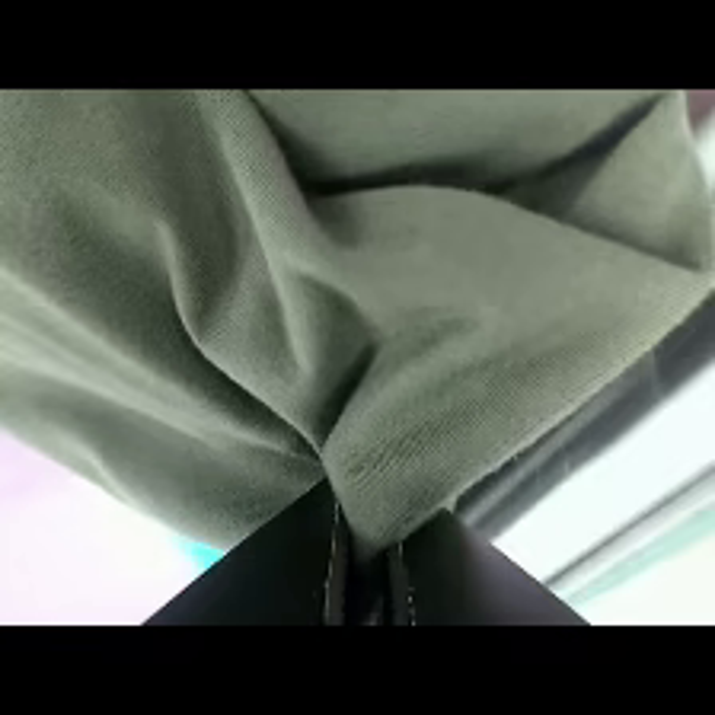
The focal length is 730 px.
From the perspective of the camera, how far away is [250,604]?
0.106 meters

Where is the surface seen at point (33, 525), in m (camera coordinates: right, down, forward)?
(-0.140, 0.065, 0.368)

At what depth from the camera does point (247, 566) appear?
119 millimetres

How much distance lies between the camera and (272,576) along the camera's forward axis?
0.382ft

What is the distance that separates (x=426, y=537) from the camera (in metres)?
0.134

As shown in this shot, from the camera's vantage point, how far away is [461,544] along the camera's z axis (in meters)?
0.130

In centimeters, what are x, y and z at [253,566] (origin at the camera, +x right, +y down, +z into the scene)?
(-0.9, 2.8, 11.9)

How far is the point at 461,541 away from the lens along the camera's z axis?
5.18 inches

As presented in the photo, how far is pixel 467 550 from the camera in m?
0.127

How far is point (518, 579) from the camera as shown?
0.379ft

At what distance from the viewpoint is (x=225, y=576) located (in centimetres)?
11.6

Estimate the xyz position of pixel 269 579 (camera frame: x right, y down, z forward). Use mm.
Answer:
(-7, 29, 115)
